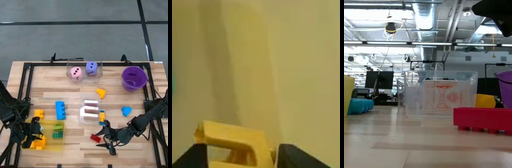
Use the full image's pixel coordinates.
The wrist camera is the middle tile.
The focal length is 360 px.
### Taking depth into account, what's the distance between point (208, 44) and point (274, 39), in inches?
1.8 in

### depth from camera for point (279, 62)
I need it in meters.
0.233 m

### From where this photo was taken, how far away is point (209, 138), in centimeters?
10.1 cm

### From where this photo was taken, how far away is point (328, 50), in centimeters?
25.2 cm

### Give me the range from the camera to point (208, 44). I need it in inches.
8.6 in

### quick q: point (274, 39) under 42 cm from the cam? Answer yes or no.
Yes

